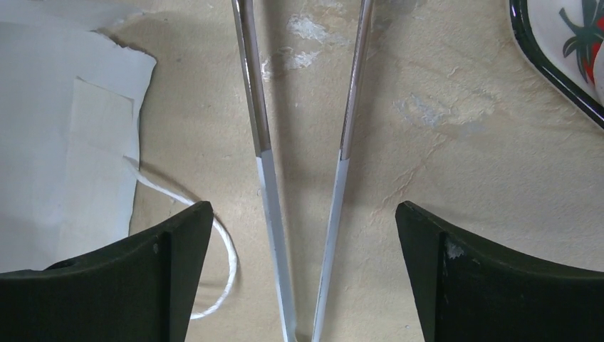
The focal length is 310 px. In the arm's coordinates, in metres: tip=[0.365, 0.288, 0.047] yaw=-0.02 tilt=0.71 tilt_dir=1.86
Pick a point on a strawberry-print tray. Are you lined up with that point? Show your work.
Strawberry-print tray: pixel (556, 25)
Spot straight below the gripper: (319, 190)
Error right in the image ≈ 0.102 m
Error up in the image ≈ 0.081 m
Image right, in the arm's axes = (cos(yaw), sin(yaw)) = (cos(-0.02), sin(-0.02)) = (1.000, -0.020)
Image up, in the arm's axes = (-sin(yaw), cos(yaw)) = (0.020, 1.000)
Move = error right × image right + error up × image up = 0.102 × (1.000, -0.020) + 0.081 × (0.020, 1.000) = (0.104, 0.079) m
Goal = tip + move = (0.365, 0.288) + (0.104, 0.079) = (0.469, 0.367) m
Distance to move = √(0.104² + 0.079²) = 0.131 m
Lined up (within 0.02 m)? 0.131 ≥ 0.02, so no
